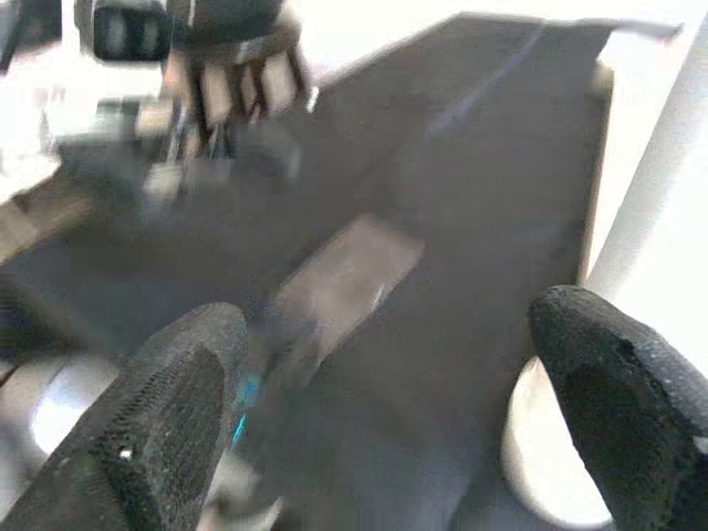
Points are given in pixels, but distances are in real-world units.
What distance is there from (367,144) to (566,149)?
200 millimetres

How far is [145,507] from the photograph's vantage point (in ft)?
0.20

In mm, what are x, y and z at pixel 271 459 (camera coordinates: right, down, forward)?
(-47, 113, 255)

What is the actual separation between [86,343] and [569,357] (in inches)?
13.33

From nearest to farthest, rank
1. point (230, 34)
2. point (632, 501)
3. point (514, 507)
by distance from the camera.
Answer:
point (632, 501) → point (514, 507) → point (230, 34)

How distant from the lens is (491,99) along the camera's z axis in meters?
0.53

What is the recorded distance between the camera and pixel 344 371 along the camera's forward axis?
11.32 inches

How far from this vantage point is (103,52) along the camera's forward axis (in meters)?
0.23

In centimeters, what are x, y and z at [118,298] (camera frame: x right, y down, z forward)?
(-17.9, 2.9, 34.1)

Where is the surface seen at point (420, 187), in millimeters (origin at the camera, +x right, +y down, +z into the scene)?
(62, -68, 418)

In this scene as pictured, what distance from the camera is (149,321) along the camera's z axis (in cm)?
32.8

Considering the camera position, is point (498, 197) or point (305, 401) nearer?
point (305, 401)

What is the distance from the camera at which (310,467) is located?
9.85 inches

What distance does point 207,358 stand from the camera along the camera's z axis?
3.06 inches

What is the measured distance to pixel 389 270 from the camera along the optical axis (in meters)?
0.35

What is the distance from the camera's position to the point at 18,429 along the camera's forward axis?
29.5 centimetres

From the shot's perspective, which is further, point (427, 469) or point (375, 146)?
point (375, 146)

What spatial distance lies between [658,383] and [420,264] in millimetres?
285

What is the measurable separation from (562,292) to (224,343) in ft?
0.23

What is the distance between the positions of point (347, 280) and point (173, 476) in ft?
0.92

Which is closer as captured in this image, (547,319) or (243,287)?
(547,319)

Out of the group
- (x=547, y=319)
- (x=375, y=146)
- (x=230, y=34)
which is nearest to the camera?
(x=547, y=319)

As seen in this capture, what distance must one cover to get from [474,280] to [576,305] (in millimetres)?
254
